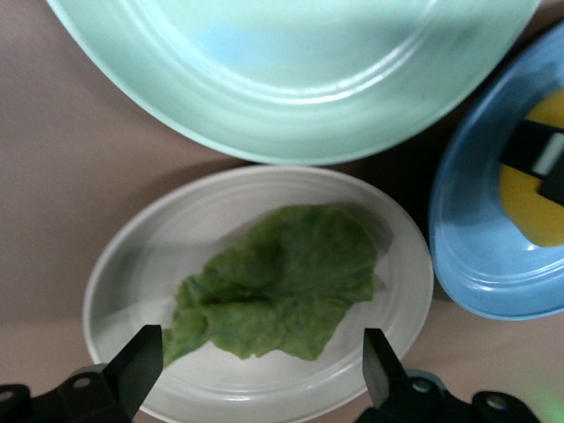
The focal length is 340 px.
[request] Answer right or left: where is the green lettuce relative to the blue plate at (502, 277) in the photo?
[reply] Left.
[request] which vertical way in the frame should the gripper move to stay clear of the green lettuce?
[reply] Down.
